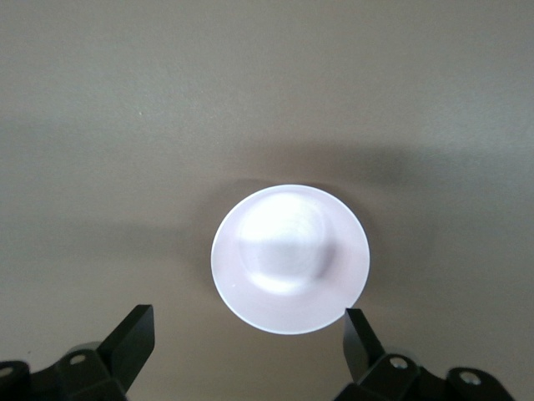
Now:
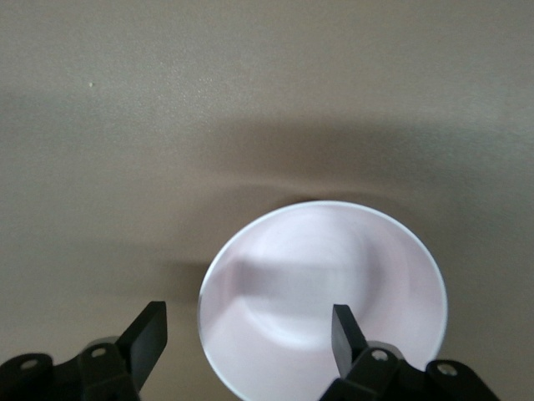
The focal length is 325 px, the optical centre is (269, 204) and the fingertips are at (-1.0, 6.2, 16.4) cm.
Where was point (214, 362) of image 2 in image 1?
[222, 293]
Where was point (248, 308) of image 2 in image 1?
[244, 266]
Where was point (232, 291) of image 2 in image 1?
[232, 253]
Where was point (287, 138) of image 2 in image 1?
[269, 147]
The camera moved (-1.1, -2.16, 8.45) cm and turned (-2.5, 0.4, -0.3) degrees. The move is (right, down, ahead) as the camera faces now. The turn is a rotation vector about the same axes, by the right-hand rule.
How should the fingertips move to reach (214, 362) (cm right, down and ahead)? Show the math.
Same point in image 1: (222, 293)
Lens distortion: small
Corrected for the turn = (222, 293) rotated by (2.5, -0.4, 0.3) degrees = (220, 278)
Disparity in y = 278 − 362 = -84 px
Pixels from centre = 278 − 204 = 74 px
Depth = (focal length × move down − pixels from centre × move ahead) / disparity = (325 × (-2.16) − 74 × 8.45) / (-84) = (-702 − 625.3) / (-84) = -1327.3 / (-84) = 15.8 cm
Right of the camera = (x − centre x) × depth / focal length = (214 − 269) × 15.8 / 325 = -2.7 cm
Down from the camera = (y − centre y) × depth / focal length = (362 − 204) × 15.8 / 325 = 7.7 cm
From the fingertips = (right, down, depth) − fingertips = (-2.7, 7.7, 15.8) − (-1.0, 6.2, 16.4) = (-1.7, 1.5, -0.6) cm
Between the fingers? maybe
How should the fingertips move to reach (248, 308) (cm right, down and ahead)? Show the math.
Same point in image 1: (244, 266)
Lens distortion: small
Corrected for the turn = (244, 266) rotated by (2.5, -0.4, 0.3) degrees = (242, 251)
Disparity in y = 251 − 308 = -57 px
Pixels from centre = 251 − 204 = 47 px
Depth = (focal length × move down − pixels from centre × move ahead) / disparity = (325 × (-2.16) − 47 × 8.45) / (-57) = (-702 − 397.15) / (-57) = -1099.15 / (-57) = 19.3 cm
Right of the camera = (x − centre x) × depth / focal length = (248 − 269) × 19.3 / 325 = -1.2 cm
Down from the camera = (y − centre y) × depth / focal length = (308 − 204) × 19.3 / 325 = 6.2 cm
From the fingertips = (right, down, depth) − fingertips = (-1.2, 6.2, 19.3) − (-1.0, 6.2, 16.4) = (-0.2, 0.0, 2.9) cm
Between the fingers? no
